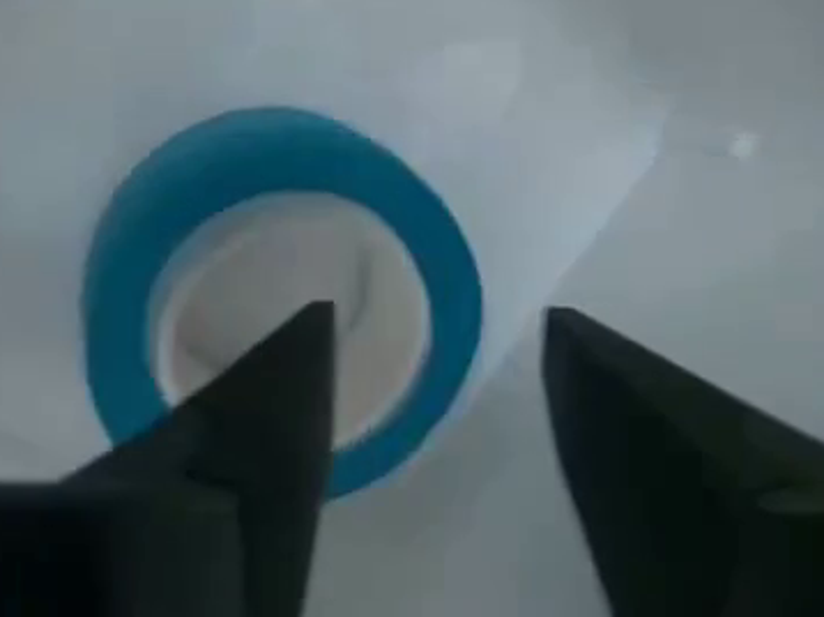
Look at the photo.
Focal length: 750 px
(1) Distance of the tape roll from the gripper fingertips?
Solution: About 46mm straight-line.
